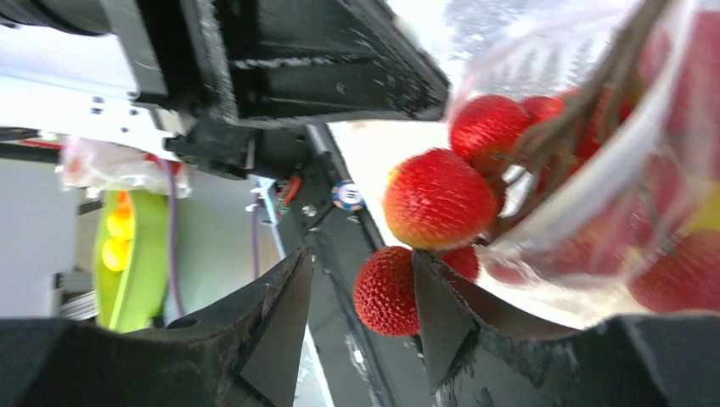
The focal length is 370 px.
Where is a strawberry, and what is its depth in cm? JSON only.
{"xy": [441, 208], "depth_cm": 12.2}
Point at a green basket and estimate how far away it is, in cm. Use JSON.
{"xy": [131, 288], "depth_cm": 63.8}
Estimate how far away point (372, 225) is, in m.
0.368
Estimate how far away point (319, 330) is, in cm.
39.0
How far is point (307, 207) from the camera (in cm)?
43.4
